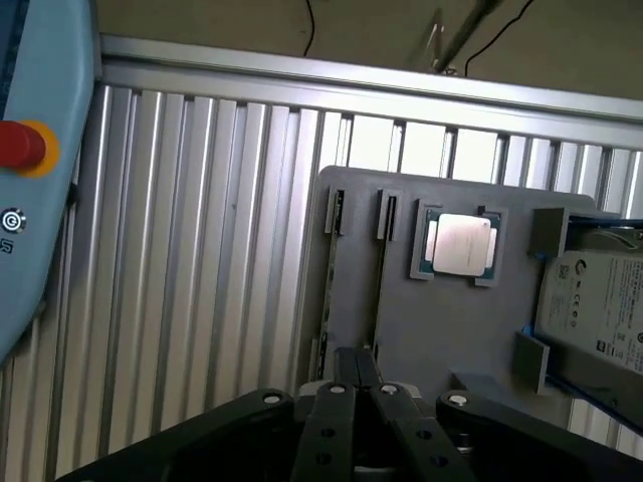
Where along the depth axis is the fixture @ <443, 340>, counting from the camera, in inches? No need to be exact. 12
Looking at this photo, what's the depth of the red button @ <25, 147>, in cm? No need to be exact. 24
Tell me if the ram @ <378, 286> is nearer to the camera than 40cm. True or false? True
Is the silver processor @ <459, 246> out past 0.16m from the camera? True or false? True
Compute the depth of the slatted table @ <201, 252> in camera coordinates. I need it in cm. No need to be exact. 30
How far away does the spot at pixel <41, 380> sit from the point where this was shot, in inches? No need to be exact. 12
